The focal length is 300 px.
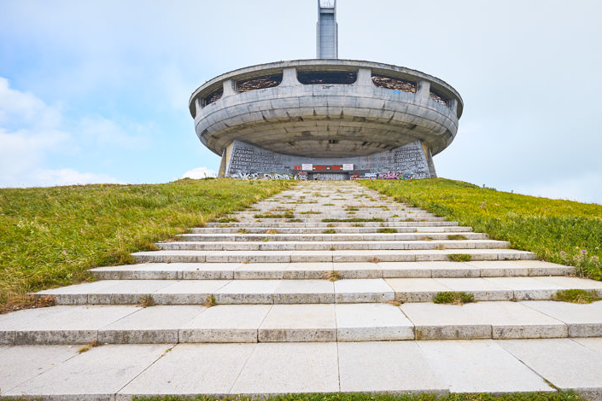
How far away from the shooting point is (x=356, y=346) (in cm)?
328

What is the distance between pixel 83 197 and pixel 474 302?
13732 millimetres

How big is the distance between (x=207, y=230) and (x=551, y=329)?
7.90 metres

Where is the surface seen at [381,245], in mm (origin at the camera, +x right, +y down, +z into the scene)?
(1954, 1072, 6918)

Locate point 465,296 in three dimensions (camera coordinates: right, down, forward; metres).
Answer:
(2.47, 1.43, 4.18)

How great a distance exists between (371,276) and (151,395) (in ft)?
12.0

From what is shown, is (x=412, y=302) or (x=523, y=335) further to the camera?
(x=412, y=302)

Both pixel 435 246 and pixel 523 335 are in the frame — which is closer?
pixel 523 335

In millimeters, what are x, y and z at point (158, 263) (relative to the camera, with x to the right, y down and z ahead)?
(-3009, 1345, 6597)

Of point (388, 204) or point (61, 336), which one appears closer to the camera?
point (61, 336)

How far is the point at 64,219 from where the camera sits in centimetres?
898

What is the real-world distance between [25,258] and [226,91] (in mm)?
26188

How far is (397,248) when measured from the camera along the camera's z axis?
22.6ft

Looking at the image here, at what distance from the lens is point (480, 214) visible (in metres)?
9.28

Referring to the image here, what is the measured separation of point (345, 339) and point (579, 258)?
5077 mm

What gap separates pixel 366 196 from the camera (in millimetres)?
13945

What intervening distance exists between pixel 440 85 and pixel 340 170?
1386 cm

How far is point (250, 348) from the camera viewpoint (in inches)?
133

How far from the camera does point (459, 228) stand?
8.26m

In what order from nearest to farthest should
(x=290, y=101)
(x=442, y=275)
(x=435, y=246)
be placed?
1. (x=442, y=275)
2. (x=435, y=246)
3. (x=290, y=101)

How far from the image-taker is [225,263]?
6403 mm

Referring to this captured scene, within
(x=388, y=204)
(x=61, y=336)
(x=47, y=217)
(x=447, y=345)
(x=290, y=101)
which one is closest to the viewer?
(x=447, y=345)

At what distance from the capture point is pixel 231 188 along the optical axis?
54.5 ft
